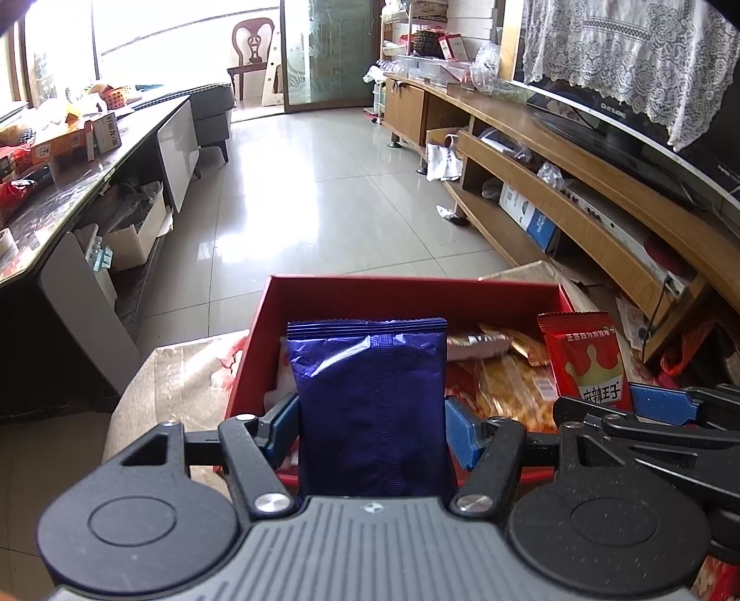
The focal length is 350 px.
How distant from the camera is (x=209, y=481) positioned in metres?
0.234

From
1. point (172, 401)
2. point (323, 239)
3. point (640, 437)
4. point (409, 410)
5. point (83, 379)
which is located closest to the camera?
point (640, 437)

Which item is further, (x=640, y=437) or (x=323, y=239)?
(x=323, y=239)

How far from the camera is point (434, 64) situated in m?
0.909

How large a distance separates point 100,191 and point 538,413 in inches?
26.56

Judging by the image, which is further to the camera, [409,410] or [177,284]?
[177,284]

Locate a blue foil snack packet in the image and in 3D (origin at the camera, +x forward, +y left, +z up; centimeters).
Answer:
[370,407], at (14.2, 0.1, -3.7)

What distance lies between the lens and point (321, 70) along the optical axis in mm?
2083

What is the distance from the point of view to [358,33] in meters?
1.966

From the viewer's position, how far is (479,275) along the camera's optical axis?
84.9 centimetres

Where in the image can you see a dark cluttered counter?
(60, 185)

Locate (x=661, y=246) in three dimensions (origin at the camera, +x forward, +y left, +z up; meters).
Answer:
(0.414, -0.481, 0.124)

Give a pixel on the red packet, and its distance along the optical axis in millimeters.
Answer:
(585,358), 158 millimeters

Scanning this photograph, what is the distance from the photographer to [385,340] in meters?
0.154

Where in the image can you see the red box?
(416, 289)

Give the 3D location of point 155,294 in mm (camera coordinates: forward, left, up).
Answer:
(773, 572, 69)

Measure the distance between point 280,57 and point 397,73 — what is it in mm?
1505

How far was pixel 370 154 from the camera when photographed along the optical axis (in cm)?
146.3

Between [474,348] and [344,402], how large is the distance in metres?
0.151

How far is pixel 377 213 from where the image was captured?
1.058m

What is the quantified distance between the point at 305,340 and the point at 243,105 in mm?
3264

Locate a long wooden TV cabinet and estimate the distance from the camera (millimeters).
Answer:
[557,205], 554 millimeters
